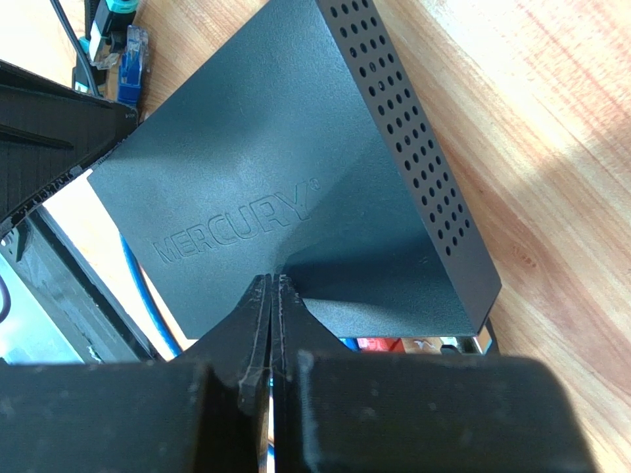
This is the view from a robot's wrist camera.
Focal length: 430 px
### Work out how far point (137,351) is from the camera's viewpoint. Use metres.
0.341m from the camera.

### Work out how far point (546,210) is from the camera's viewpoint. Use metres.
0.123m from the camera.

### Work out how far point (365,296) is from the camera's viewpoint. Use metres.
0.126m from the camera.

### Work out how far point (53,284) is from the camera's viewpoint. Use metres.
0.369m from the camera.

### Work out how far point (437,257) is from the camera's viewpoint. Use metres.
0.106m from the camera.

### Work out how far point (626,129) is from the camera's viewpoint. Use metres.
0.106m from the camera.

